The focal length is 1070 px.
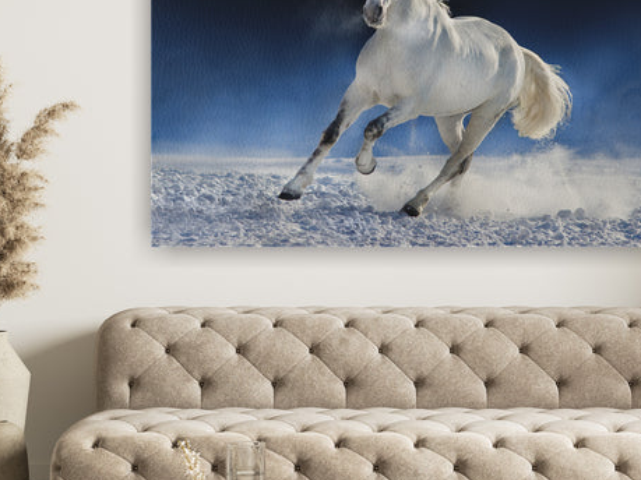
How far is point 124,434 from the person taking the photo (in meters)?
3.46

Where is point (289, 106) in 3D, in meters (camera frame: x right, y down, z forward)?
(-0.12, -0.54, 4.32)

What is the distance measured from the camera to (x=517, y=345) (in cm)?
390

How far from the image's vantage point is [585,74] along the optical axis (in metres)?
4.22

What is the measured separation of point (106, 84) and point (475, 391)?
6.29ft

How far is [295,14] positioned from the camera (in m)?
4.33

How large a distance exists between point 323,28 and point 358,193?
0.68 meters

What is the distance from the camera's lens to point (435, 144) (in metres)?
4.28

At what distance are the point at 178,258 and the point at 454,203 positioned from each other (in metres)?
1.13

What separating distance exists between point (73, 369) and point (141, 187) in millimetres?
778

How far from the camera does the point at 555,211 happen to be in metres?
4.21

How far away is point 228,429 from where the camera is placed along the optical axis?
350cm

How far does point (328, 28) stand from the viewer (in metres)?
4.32

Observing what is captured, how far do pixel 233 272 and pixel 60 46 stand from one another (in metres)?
1.14

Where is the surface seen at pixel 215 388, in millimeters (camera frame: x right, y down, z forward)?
(-377, 539, 3925)

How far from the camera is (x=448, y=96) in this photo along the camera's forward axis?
429 centimetres

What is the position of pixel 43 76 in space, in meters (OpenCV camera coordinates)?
(-1.10, -0.66, 4.40)

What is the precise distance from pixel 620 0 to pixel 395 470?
2126 millimetres
